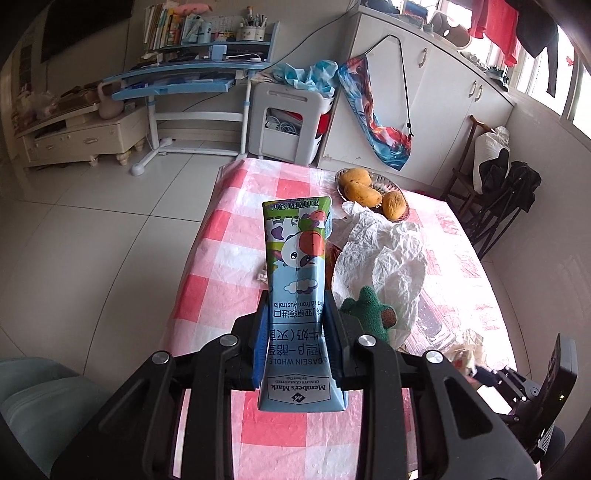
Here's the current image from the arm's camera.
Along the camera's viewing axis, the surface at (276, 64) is 95.9 cm out.
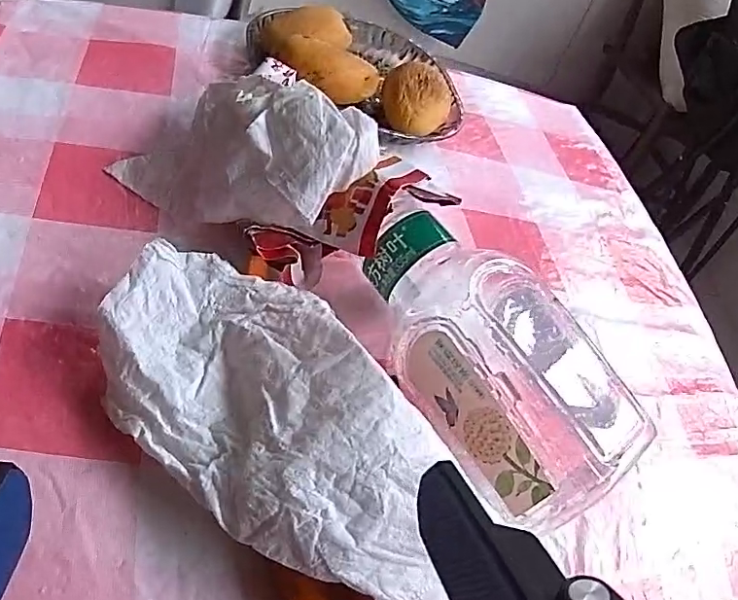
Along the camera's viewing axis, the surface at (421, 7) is 114.8 cm out.
